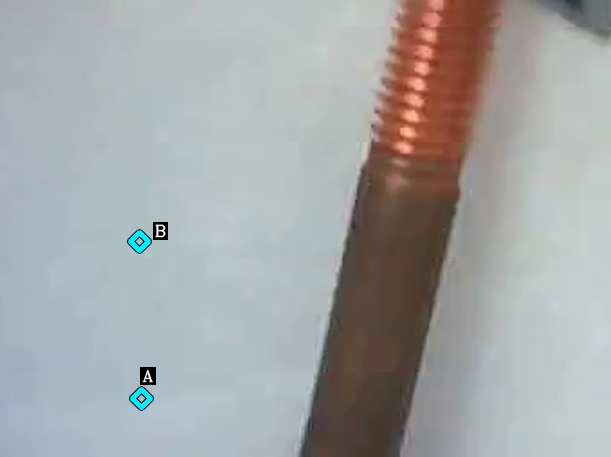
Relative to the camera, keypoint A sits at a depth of 192 mm.
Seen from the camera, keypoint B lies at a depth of 188 mm.
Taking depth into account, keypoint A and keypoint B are 36 mm apart.
